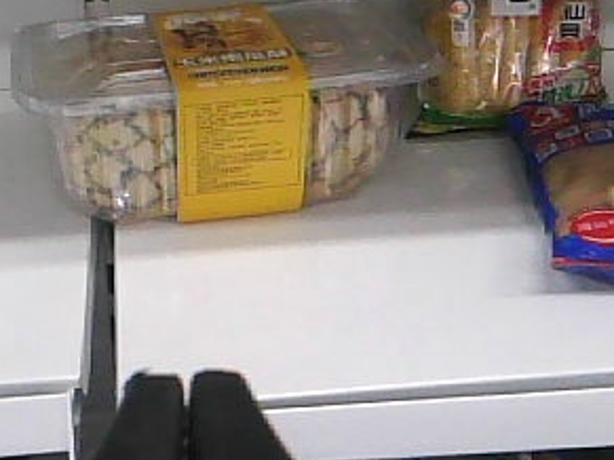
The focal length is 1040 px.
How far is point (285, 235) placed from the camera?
589mm

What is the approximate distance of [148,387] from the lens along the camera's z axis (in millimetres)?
111

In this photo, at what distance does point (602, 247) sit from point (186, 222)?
22.3cm

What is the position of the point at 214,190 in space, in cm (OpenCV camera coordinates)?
(-5.2, -2.2, 58.5)

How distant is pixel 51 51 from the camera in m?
0.611

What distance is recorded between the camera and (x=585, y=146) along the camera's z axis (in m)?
0.618

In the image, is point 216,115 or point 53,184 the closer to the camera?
point 216,115

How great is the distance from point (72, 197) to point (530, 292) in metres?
0.255

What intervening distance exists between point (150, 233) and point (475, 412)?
0.700 ft

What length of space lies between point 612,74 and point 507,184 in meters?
0.201

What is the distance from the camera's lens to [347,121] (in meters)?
0.585

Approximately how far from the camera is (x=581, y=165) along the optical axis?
0.599m

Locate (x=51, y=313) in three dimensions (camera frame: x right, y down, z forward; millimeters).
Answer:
(-129, 42, 519)

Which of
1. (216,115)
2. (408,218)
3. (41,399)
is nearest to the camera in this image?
(41,399)

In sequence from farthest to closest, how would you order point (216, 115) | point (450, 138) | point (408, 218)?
point (450, 138), point (408, 218), point (216, 115)

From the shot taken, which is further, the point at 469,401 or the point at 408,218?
the point at 408,218

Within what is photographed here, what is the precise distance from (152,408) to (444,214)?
20.42 inches

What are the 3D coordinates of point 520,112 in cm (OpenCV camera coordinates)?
(13.6, -7.6, 69.4)

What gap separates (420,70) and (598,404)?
0.206m

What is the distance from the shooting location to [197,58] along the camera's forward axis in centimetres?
57.4

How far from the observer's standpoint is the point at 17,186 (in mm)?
648

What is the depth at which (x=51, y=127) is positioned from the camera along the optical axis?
55.7 cm
